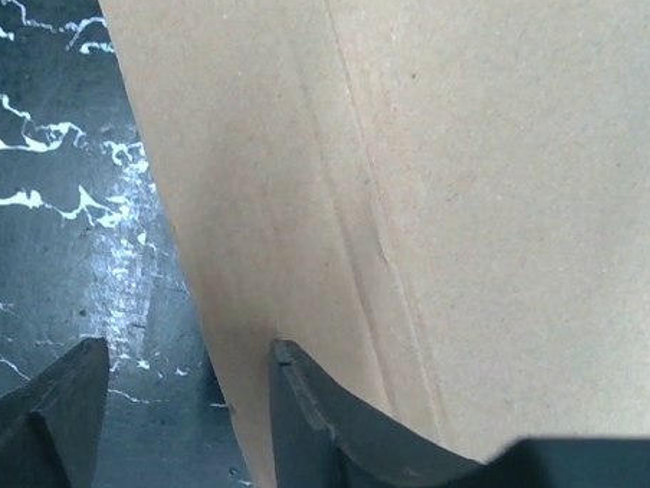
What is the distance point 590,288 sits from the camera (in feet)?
0.589

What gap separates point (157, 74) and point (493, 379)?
0.120 meters

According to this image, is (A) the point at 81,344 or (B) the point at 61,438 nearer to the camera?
(B) the point at 61,438

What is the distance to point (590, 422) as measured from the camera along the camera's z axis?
0.181 metres

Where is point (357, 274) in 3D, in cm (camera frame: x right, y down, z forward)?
(0.8, 0.8, 16.7)

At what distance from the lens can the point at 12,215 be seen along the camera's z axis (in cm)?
20.5

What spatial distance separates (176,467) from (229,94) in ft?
0.436

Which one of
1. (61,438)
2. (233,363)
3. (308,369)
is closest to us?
(61,438)

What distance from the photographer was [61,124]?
8.07 inches

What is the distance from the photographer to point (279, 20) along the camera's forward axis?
162mm

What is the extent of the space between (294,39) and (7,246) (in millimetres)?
124

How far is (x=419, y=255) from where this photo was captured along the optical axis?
0.170 meters

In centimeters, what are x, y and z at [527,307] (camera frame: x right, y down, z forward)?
(5.3, 1.7, 17.6)

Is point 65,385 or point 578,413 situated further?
point 578,413

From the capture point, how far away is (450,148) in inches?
6.74

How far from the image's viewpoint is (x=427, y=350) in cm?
17.1

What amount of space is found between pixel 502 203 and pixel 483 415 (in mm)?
56

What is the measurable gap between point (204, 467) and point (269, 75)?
0.448 ft

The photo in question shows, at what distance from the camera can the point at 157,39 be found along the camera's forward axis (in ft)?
0.523

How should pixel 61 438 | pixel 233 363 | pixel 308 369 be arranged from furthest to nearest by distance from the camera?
pixel 233 363
pixel 308 369
pixel 61 438

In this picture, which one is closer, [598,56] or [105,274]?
[598,56]

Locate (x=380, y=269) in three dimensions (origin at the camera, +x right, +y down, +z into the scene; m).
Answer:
(0.014, 0.007, 0.168)

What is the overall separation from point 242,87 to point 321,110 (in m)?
0.021
